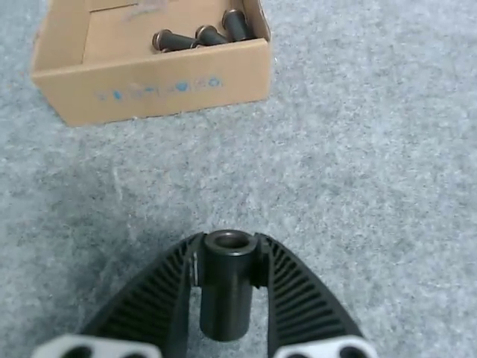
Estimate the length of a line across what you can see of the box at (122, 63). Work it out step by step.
Physical size ≈ 15.0 cm
Edge pixels: (33, 63), (271, 63)
Size in the image = 271 − 33 = 238 px
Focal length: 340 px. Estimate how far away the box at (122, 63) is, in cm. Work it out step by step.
Distance = focal length × physical size / size in the image = 340 × 15.0 / 238 = 21.4 cm
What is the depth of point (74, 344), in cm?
6.9
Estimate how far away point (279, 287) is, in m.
0.099
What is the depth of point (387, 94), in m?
0.240
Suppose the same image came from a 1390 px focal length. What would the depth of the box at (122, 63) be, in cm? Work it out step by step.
Distance = focal length × physical size / size in the image = 1390 × 15.0 / 238 = 87.6 cm
